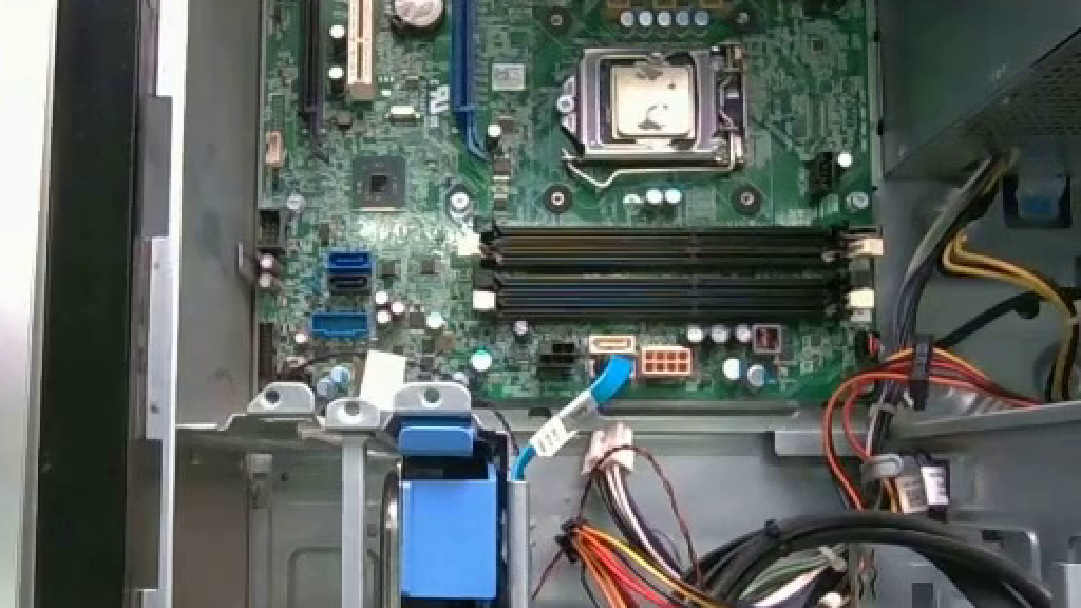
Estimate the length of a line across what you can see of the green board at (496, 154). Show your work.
True size ≈ 24.4 cm
Endpoints: (269, 154), (870, 154)
Size in pixels = 870 − 269 = 601 px
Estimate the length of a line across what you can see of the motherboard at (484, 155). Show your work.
True size ≈ 24.7 cm
Endpoints: (262, 155), (873, 155)
Size in pixels = 873 − 262 = 611 px
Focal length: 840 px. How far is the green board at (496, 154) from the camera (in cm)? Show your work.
Distance = focal length × true size / size in pixels = 840 × 24.4 / 601 = 34.1 cm
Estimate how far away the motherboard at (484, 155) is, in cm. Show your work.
Distance = focal length × true size / size in pixels = 840 × 24.7 / 611 = 34.0 cm
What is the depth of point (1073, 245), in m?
0.337
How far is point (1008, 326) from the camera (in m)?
0.335
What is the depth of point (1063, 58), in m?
0.247
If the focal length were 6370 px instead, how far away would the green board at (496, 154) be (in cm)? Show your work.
Distance = focal length × true size / size in pixels = 6370 × 24.4 / 601 = 258.6 cm
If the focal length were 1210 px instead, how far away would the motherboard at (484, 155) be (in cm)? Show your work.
Distance = focal length × true size / size in pixels = 1210 × 24.7 / 611 = 48.9 cm
